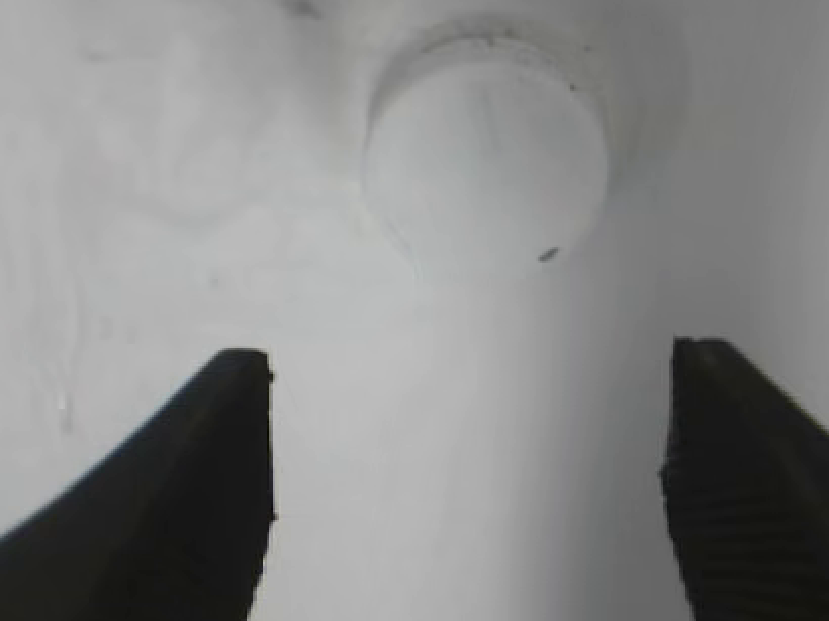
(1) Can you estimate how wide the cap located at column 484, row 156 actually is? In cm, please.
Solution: 3.9 centimetres.
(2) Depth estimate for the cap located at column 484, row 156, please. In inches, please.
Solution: 6.3 inches.
